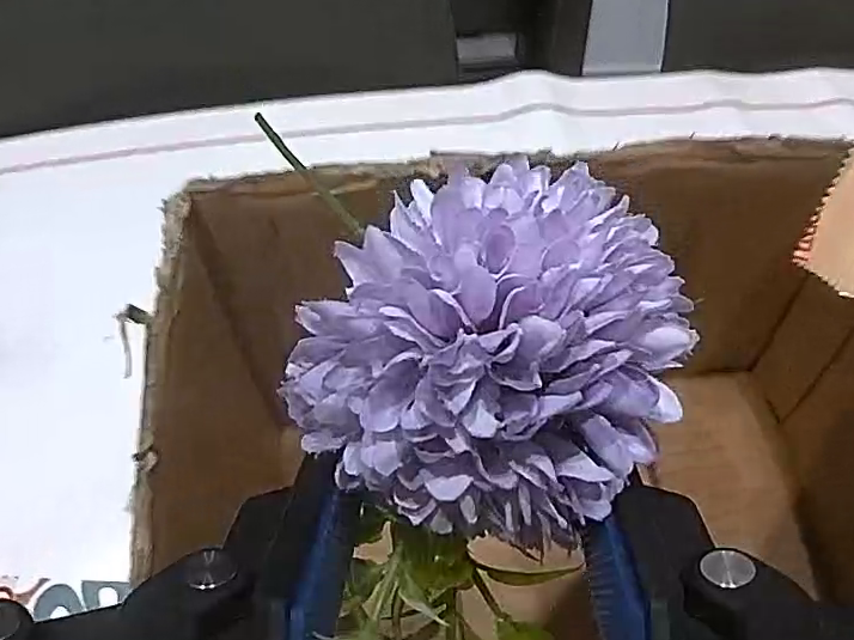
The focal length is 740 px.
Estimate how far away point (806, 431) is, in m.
0.284
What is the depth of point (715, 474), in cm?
29.4
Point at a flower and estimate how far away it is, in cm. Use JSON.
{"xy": [476, 381], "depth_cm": 8.7}
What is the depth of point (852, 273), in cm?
10.9
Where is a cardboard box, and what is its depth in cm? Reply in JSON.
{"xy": [822, 456], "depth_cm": 27.0}
